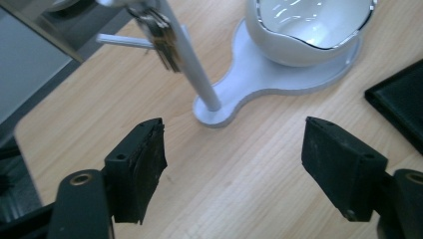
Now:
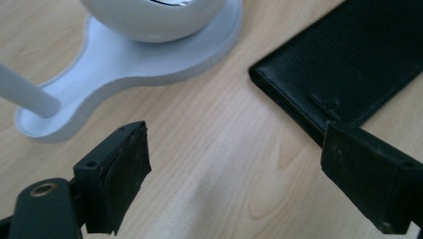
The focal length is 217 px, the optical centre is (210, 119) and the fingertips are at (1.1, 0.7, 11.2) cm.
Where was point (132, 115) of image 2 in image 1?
[269, 115]
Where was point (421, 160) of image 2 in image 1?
out of view
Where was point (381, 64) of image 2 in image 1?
out of view
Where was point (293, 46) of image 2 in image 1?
[409, 75]
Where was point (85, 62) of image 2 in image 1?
[235, 73]
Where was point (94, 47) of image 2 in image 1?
[240, 62]
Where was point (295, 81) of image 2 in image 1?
[409, 105]
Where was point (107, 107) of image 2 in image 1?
[250, 107]
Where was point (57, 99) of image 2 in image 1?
[219, 98]
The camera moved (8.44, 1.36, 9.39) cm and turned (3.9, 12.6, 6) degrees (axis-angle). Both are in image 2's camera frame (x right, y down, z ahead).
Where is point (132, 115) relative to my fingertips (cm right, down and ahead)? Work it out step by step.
Same point in image 1: (269, 115)
Lens distortion: small
Corrected for the turn = (269, 115) rotated by (-3.9, -12.6, -6) degrees = (220, 126)
Parallax in x = 220 - 132 = 88 px
Pixels from centre = 220 - 210 = 10 px
Depth = (focal length · move right - pixels from centre · move ahead) / parallax = (217 · 8.44 - 10 · 9.39) / 88 = (1831.48 - 93.9) / 88 = 1737.58 / 88 = 19.7 cm
Right of the camera = (x - centre x) · depth / focal length = (132 - 210) · 19.7 / 217 = -7.1 cm
Down from the camera = (y - centre y) · depth / focal length = (115 - 119) · 19.7 / 217 = -0.4 cm
Offset = (right, down, depth) - fingertips = (-7.1, -0.4, 19.7) - (1.1, 0.7, 11.2) = (-8.2, -1.1, 8.5) cm
If I closed now, would that point be between the fingertips? no
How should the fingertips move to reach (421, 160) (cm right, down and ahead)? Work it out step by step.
Same point in image 1: out of view, so can't triangulate
Depth ≈ 15.3 cm
Right of the camera ≈ 15.0 cm
Down from the camera ≈ 3.0 cm
Offset = (right, down, depth) - fingertips = (15.0, 3.0, 15.3) - (1.1, 0.7, 11.2) = (13.9, 2.3, 4.1) cm
If I closed now, would that point be between the fingertips? no
